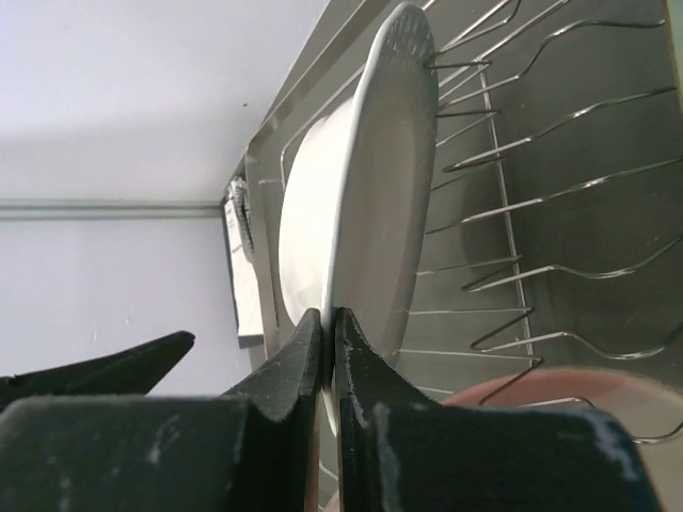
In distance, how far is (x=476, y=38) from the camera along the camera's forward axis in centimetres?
29.6

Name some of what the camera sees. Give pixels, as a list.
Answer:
- bowl [374,181]

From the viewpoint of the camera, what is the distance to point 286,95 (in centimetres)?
56.7

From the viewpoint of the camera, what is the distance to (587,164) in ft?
0.770

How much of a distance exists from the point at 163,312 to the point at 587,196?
0.757 metres

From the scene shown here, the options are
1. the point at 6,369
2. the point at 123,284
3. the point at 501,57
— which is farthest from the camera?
the point at 123,284

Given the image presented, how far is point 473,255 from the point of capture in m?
0.311

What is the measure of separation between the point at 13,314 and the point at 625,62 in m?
0.866

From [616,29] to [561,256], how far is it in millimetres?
125

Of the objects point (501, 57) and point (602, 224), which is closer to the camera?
point (602, 224)

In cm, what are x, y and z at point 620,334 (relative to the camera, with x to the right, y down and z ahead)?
(15.2, 4.1, 22.6)

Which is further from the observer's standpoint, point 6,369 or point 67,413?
point 6,369

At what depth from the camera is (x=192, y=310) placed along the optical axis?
0.828 metres

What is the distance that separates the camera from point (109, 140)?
0.628 m

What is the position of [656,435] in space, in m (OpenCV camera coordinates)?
(0.164, 0.091, 0.215)

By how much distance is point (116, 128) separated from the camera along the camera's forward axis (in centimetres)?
60.5

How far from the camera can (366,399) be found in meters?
0.073

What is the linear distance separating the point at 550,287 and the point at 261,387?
231 millimetres
